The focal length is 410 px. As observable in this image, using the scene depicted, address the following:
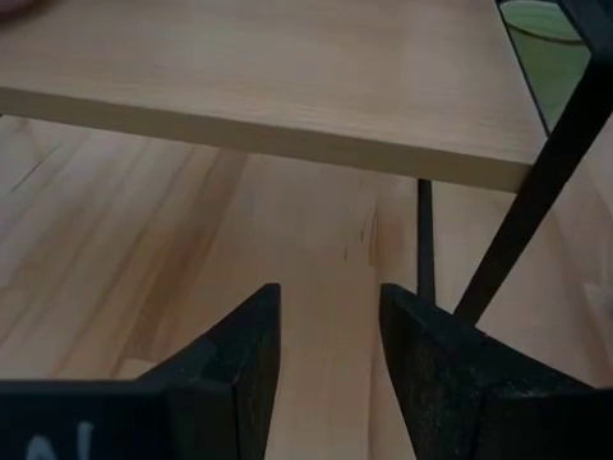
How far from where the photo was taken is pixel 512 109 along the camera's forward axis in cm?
14.1

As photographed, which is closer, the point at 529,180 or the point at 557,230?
the point at 529,180

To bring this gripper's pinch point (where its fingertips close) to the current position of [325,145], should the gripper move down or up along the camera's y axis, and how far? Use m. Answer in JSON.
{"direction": "up", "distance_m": 0.046}

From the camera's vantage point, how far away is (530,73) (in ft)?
0.505

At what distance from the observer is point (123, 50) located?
0.510 feet

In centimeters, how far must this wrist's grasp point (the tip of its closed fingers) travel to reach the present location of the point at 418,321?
3.1

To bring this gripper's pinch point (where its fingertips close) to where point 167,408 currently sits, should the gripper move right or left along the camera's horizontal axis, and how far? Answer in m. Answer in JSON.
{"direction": "left", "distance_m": 0.020}

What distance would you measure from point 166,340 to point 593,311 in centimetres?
26.2

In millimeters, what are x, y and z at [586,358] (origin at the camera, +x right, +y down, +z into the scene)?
(161, 74, 238)

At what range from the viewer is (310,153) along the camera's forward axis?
0.131m

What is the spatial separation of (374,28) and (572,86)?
0.330 ft

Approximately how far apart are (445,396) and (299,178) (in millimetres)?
268

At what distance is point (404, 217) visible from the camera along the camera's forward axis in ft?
1.011

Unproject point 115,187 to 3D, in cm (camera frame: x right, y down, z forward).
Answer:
(-14.4, -3.2, 30.9)

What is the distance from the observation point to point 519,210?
13.0 centimetres

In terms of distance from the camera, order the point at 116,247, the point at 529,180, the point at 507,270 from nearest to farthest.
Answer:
the point at 529,180
the point at 507,270
the point at 116,247

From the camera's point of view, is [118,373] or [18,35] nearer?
[18,35]

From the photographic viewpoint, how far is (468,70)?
159 mm

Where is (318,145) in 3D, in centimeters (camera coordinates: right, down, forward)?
(0.4, -2.6, 12.9)

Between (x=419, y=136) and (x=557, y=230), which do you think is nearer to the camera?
(x=419, y=136)

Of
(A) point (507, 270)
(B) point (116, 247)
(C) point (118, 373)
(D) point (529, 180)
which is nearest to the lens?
(D) point (529, 180)

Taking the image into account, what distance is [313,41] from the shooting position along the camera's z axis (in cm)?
16.9

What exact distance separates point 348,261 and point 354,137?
6.25 inches

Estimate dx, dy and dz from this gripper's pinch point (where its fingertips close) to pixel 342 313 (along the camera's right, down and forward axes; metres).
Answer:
(0.014, 0.030, 0.139)

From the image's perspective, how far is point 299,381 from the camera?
0.717 feet

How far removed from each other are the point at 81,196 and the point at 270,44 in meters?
0.209

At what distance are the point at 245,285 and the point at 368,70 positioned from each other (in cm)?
15.3
